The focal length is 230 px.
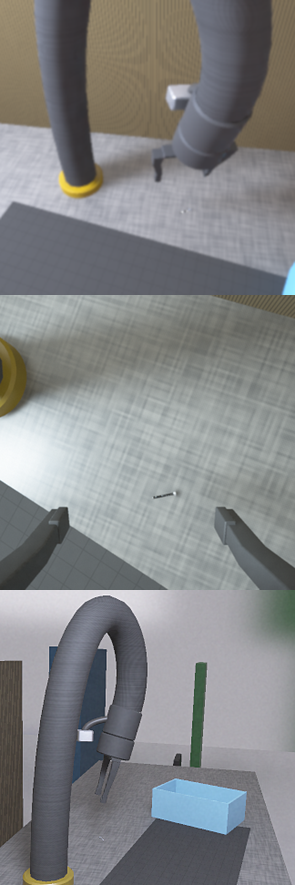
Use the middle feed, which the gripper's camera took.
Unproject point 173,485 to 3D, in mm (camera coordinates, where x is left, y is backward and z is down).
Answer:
(-25, -220, 42)

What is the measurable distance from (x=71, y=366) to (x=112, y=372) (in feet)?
0.147

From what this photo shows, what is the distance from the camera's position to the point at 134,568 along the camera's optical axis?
0.719 feet

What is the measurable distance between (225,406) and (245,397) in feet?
0.065

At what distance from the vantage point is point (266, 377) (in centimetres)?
21.7

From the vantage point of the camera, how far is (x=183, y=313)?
0.225 meters

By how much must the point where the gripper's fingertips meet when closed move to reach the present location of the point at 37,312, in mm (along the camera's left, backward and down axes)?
(115, -114, -179)

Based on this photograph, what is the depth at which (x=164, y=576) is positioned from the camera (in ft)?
0.713

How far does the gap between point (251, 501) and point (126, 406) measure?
14.8 cm

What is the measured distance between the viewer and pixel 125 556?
22.0cm

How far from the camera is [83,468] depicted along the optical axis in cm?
22.6

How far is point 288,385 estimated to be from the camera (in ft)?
0.707

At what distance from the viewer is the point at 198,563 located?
0.215 meters

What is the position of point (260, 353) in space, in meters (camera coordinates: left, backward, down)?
(-0.105, -0.218, -0.083)

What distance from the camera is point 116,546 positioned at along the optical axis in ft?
0.726

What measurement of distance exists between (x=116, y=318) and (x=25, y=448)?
165mm

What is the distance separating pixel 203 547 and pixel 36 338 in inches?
10.64

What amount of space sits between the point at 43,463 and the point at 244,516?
0.204 metres

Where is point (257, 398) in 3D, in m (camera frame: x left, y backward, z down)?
(-0.102, -0.217, -0.041)
